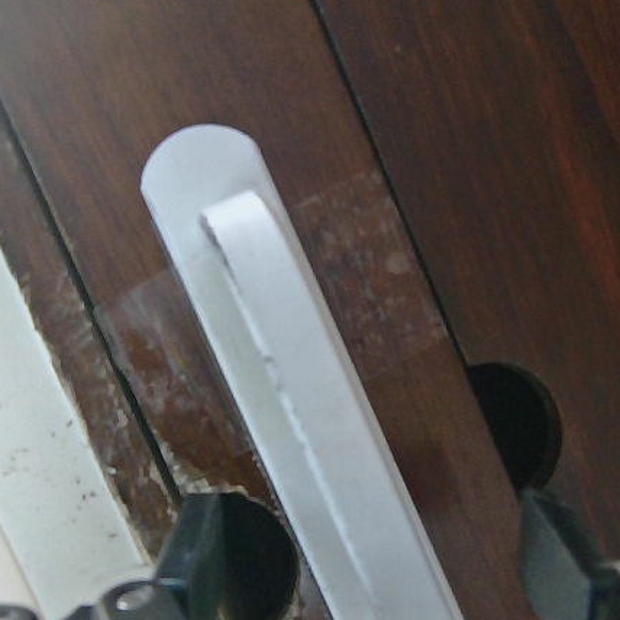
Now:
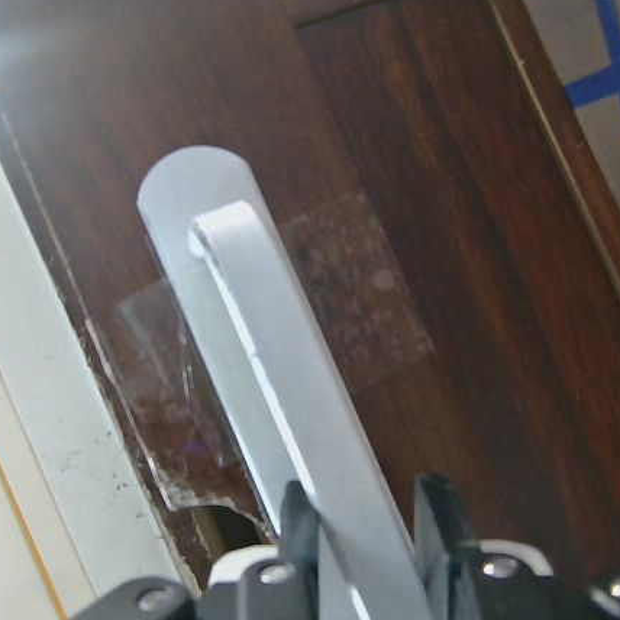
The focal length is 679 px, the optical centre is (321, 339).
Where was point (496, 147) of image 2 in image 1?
[615, 21]
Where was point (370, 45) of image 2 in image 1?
out of view
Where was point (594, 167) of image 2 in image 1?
out of view
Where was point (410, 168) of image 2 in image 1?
[496, 49]
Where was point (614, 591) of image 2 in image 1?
on the gripper
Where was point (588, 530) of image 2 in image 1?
out of view
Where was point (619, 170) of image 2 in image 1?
out of view
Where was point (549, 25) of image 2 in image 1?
out of view
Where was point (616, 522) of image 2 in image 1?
out of view
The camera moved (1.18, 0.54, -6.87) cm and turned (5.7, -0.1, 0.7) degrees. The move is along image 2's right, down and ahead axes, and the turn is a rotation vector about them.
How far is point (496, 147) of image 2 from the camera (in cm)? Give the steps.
Same point in image 1: (615, 21)
Lens distortion: small
Corrected for the turn = (615, 21) rotated by (-5.7, 0.1, -0.7) degrees = (601, 96)
Disparity in x = 601 - 496 = 105 px
Pixels from centre = 601 - 321 = 280 px
Depth = (focal length × move right - pixels from centre × move ahead) / disparity = (679 × 1.18 - 280 × (-6.87)) / 105 = (801.22 - (-1923.6)) / 105 = 2724.82 / 105 = 26.0 cm
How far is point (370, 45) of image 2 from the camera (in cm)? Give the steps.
Same point in image 1: out of view, so can't triangulate
Depth by eye ≈ 25.3 cm
